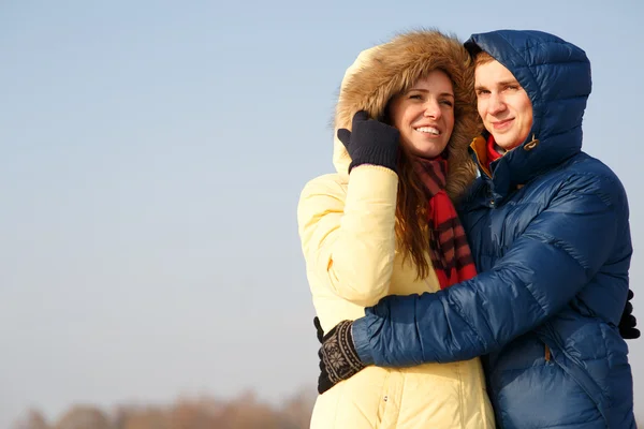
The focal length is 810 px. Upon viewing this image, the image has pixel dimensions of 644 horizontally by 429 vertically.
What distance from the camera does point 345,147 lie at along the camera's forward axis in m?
3.12

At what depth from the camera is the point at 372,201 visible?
2744 millimetres

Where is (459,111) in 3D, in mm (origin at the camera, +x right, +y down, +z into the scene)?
(576, -432, 3400)

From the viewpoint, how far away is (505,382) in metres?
2.89

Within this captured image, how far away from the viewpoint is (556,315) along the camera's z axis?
2.87 m

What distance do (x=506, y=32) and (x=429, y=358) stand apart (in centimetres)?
130

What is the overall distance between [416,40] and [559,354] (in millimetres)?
1329

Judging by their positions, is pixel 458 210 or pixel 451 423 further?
pixel 458 210

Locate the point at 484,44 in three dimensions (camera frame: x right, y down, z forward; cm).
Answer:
(63, -66, 317)

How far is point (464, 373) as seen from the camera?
9.34ft

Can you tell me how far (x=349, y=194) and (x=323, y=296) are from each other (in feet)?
1.45

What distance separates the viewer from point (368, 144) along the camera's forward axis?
2877 mm

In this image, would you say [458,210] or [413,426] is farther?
[458,210]

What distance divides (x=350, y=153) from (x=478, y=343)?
80 centimetres

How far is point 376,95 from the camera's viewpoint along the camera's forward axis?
3135 mm

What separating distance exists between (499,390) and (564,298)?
0.41m

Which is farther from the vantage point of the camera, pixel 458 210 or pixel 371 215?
pixel 458 210

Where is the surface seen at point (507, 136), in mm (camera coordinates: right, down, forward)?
(719, -302, 3162)

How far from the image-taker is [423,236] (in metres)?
3.02

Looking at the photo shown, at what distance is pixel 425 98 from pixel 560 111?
54 centimetres

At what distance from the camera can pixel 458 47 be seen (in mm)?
3303
